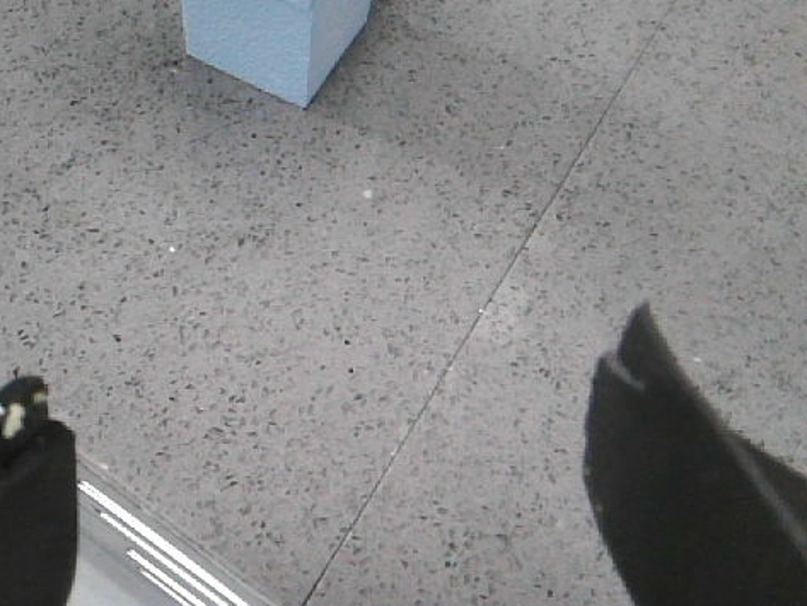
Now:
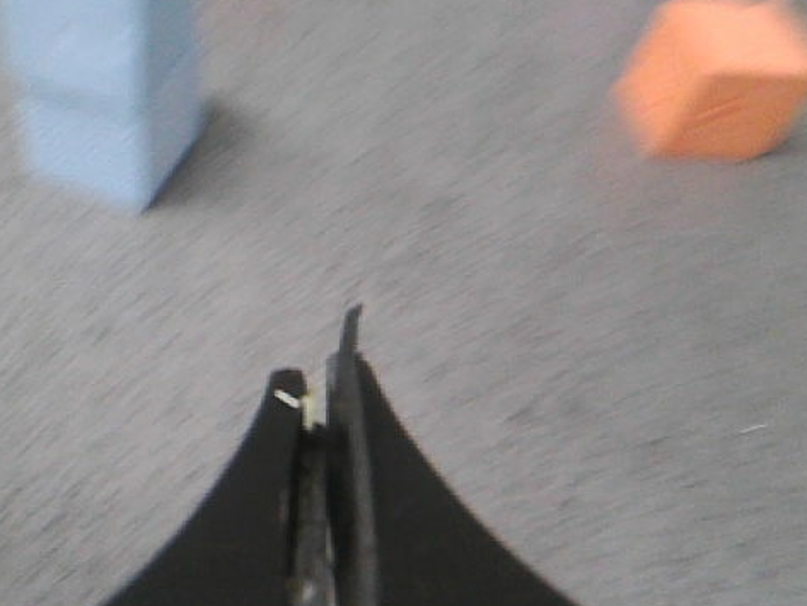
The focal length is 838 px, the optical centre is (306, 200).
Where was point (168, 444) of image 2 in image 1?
[323, 371]
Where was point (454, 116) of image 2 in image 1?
[665, 18]
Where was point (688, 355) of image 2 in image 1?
out of view
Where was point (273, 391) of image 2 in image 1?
on the gripper
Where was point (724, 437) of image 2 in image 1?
out of view
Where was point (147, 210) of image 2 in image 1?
[308, 108]
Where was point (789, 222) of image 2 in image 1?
out of view
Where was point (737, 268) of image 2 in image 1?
out of view
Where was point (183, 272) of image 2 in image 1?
[346, 181]
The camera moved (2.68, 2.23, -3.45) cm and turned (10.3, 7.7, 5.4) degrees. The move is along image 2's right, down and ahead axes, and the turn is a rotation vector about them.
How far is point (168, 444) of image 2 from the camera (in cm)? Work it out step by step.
In image 1: (323, 371)
Lens distortion: small
Corrected for the turn = (323, 371) rotated by (-10.3, -7.7, -5.4) degrees = (232, 540)
Shift in y = 540 - 444 = 96 px
Pixels from centre = 540 - 200 = 340 px
Depth = (focal length · move down - pixels from centre · move ahead) / shift = (838 · 2.23 - 340 · (-3.45)) / 96 = (1868.74 - (-1173)) / 96 = 3041.74 / 96 = 31.7 cm
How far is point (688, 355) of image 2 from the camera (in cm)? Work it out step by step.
In image 1: out of view, so can't triangulate
Depth by eye ≈ 37.0 cm
